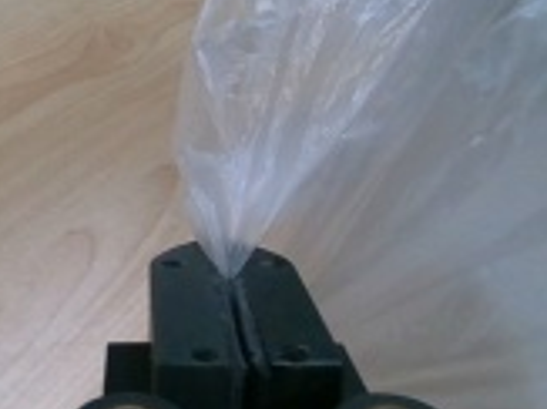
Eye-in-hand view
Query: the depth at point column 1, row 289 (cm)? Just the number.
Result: 20.1
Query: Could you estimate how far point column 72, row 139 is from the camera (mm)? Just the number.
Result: 253
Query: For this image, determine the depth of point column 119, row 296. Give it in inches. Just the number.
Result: 8.6
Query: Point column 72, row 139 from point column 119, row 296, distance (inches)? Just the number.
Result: 2.6
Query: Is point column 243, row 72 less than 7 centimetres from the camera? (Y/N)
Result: N
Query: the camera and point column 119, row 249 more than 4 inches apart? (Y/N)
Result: Y
